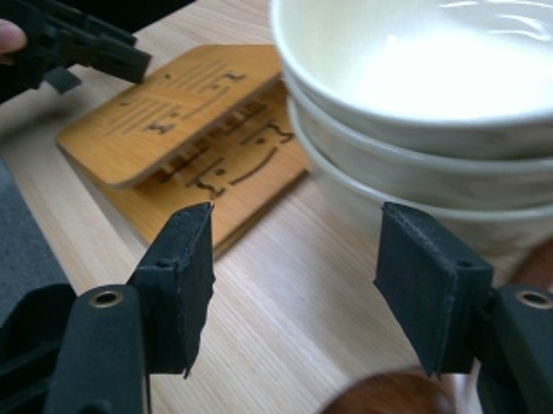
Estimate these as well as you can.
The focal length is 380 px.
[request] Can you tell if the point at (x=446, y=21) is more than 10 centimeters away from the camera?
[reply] Yes
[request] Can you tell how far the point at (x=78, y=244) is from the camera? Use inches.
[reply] I'd say 8.1 inches.
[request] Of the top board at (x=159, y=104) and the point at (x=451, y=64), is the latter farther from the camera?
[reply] No
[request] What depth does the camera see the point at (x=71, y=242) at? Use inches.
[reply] It's 8.2 inches away.
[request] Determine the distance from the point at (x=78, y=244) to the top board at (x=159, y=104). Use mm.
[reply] Just about 98 millimeters.
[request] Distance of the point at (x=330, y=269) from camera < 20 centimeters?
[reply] Yes
